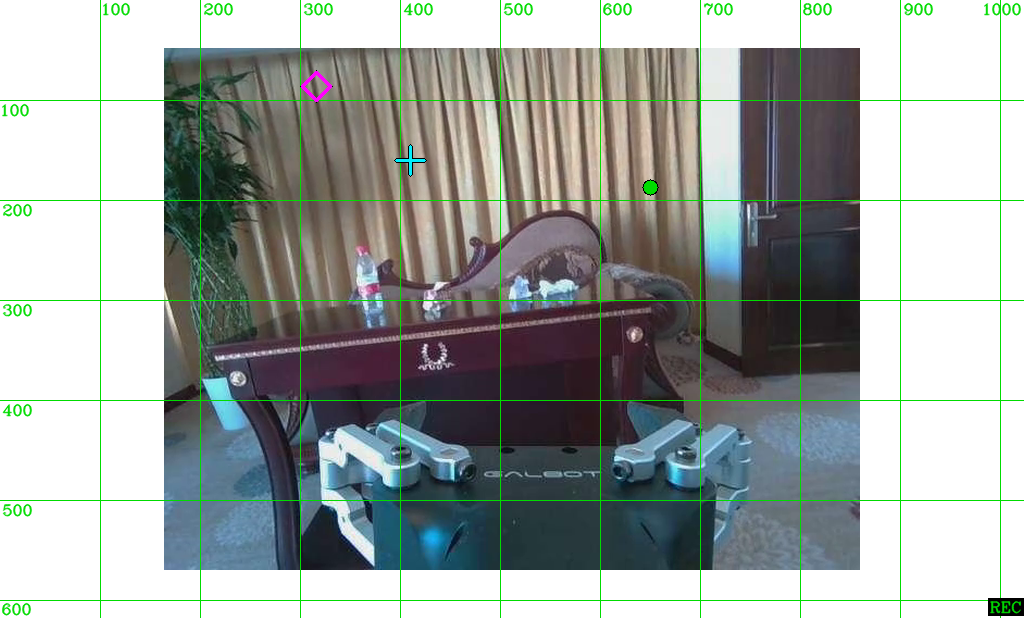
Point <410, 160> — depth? around 3.06 metres
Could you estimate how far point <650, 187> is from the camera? around 3.16 metres
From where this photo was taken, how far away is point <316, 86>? around 2.94 metres
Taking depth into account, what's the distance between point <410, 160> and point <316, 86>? around 0.80 metres
